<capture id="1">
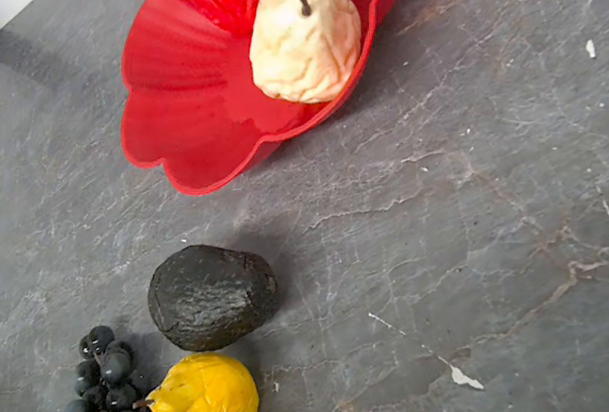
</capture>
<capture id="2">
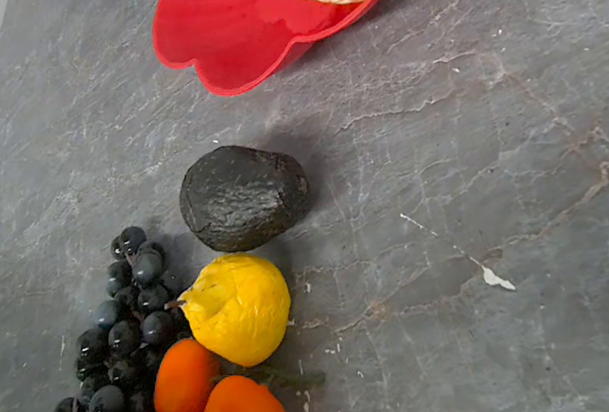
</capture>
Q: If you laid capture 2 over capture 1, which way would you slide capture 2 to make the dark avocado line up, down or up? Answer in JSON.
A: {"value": "down"}
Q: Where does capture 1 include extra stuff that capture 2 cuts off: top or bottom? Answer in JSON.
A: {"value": "top"}
